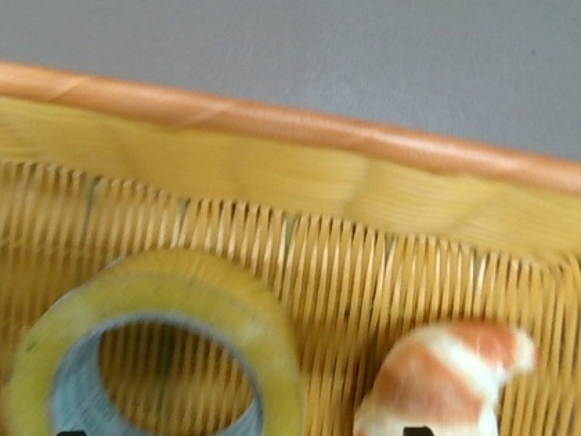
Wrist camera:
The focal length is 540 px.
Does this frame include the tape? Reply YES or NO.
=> YES
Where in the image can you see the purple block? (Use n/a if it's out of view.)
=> n/a
